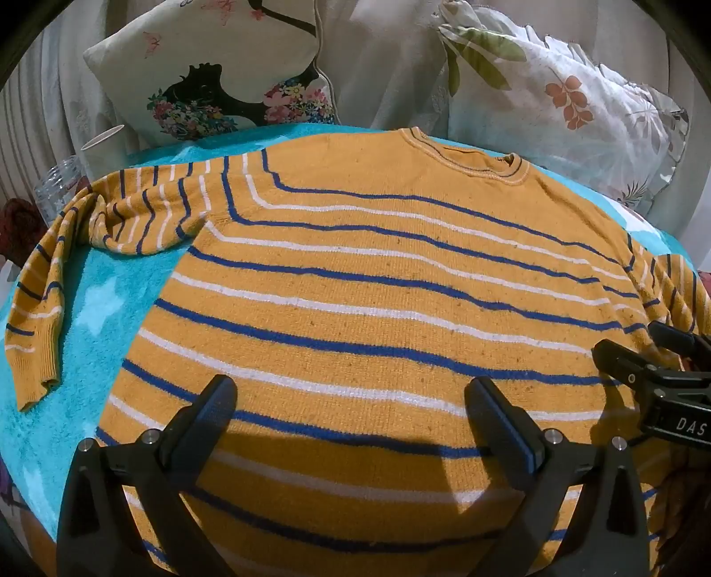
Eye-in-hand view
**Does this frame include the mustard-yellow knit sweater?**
Yes

